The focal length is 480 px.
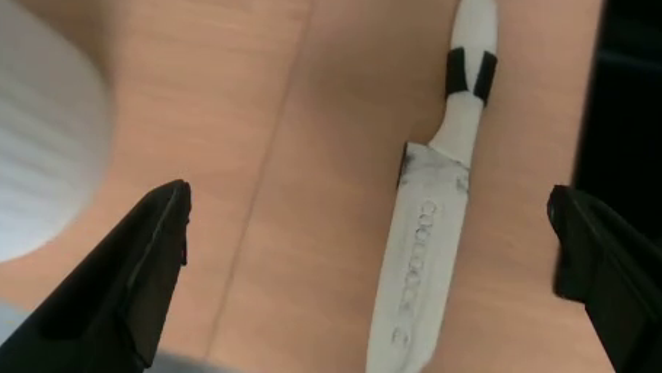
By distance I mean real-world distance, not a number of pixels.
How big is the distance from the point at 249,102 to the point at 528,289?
231 millimetres

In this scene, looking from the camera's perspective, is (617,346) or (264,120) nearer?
(617,346)

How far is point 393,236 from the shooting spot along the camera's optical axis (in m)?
0.31

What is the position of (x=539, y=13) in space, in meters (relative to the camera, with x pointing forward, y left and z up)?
(0.351, -0.153, 0.126)

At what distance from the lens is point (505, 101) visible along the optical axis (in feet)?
1.10

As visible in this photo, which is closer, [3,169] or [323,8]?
[3,169]

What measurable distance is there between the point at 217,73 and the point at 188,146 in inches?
2.32

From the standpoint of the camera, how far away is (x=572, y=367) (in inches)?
11.47

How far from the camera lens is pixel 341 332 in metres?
0.30

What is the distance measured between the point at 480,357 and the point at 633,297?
0.23 m

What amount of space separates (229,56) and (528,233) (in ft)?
0.81

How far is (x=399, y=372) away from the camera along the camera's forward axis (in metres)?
0.29

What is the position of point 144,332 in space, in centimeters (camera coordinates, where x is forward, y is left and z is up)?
(9.2, 3.7, -2.9)

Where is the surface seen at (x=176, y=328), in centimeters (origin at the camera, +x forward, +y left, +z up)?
(31.0, 10.2, -9.4)

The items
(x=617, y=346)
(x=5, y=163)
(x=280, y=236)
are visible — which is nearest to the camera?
(x=617, y=346)

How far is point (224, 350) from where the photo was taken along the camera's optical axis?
0.31m

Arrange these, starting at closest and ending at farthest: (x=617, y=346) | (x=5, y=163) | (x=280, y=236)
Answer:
(x=617, y=346), (x=5, y=163), (x=280, y=236)

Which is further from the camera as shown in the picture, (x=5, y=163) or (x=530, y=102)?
(x=530, y=102)

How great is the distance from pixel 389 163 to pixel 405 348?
123 mm

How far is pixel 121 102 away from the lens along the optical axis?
353 millimetres

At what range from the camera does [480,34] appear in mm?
328

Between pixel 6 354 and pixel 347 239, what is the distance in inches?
10.07

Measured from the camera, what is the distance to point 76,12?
375mm
